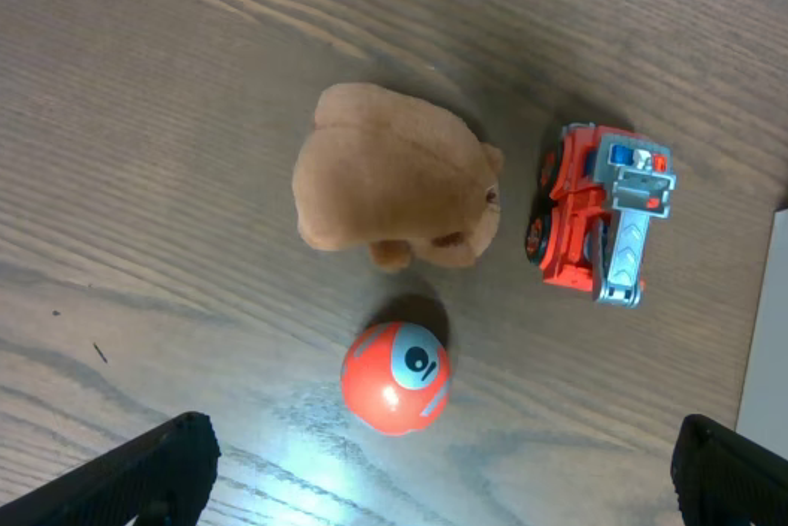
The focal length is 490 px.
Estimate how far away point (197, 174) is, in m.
0.293
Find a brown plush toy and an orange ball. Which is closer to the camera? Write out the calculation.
Brown plush toy: pixel (396, 168), depth ≈ 21.3 cm
Orange ball: pixel (396, 369), depth ≈ 23.5 cm
Comparison: 21.3 < 23.5
Closer to the camera: brown plush toy
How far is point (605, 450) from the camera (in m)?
0.295
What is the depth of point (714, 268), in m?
0.311
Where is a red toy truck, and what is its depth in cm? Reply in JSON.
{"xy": [608, 178], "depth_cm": 23.6}
